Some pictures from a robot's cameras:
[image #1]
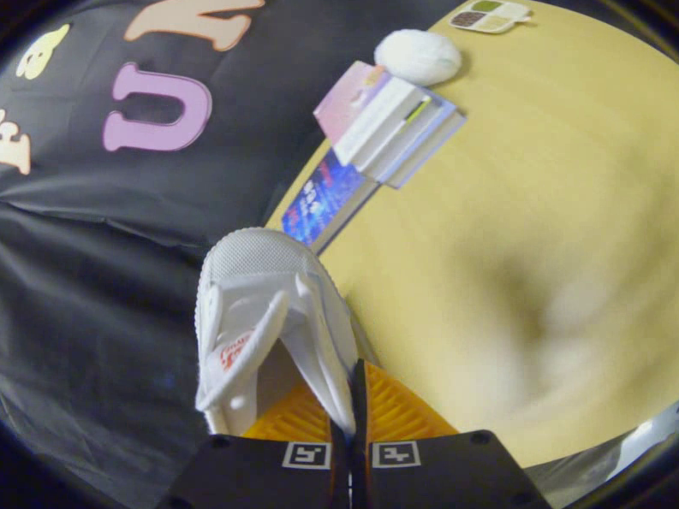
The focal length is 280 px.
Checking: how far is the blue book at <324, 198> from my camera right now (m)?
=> Approx. 0.527 m
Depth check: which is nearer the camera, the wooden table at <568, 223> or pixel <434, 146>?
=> The wooden table at <568, 223>
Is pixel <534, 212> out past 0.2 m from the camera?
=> Yes
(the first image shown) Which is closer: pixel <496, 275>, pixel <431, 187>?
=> Pixel <496, 275>
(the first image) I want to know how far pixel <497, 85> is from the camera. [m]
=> Approx. 0.296 m
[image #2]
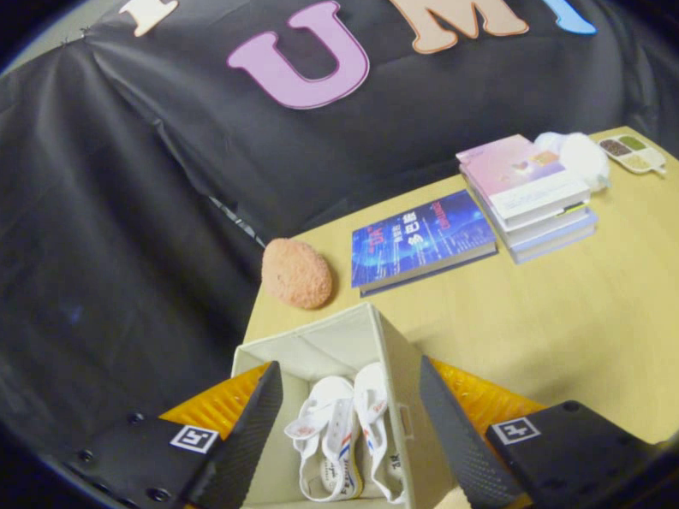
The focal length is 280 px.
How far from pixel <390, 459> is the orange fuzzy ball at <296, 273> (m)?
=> Approx. 0.398 m
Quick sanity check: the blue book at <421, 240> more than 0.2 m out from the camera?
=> Yes
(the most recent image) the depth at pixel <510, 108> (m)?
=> Approx. 0.537 m
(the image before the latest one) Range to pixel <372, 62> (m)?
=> Approx. 0.555 m
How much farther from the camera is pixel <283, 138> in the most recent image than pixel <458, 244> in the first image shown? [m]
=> 0.358 m
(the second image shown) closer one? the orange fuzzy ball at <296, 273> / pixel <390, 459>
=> Pixel <390, 459>
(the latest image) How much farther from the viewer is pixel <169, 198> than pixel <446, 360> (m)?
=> Approx. 0.314 m
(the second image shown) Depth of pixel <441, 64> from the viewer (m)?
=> Approx. 0.489 m
